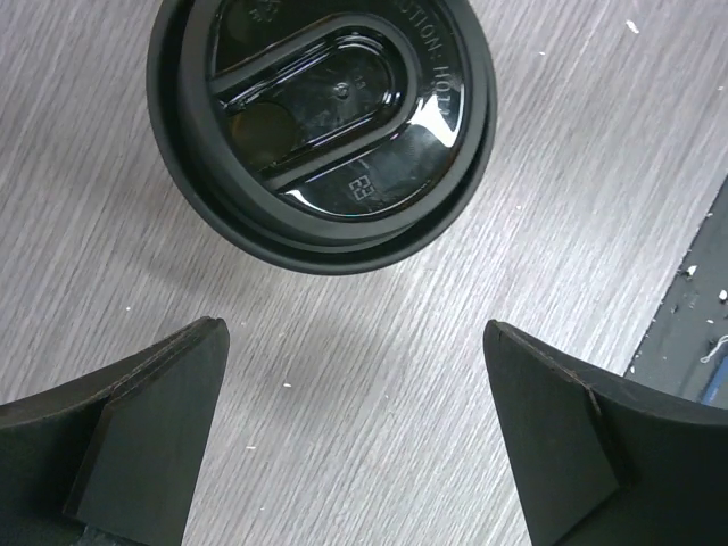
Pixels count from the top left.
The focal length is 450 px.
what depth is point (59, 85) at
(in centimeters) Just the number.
17.7
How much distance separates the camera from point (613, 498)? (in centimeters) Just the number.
7.5
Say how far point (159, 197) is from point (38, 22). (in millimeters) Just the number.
79
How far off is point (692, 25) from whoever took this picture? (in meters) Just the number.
0.236
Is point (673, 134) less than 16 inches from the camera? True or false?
True.
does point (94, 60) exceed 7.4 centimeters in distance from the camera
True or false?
True.
